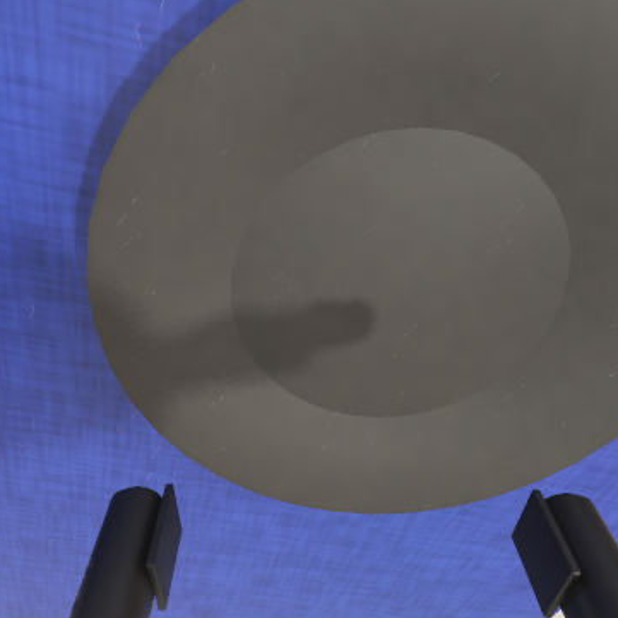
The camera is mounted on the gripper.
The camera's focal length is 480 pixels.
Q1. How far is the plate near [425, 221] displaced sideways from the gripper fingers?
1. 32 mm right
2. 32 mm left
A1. 1. 32 mm right

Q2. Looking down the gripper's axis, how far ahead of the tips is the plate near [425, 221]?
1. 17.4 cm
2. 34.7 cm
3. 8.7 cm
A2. 3. 8.7 cm

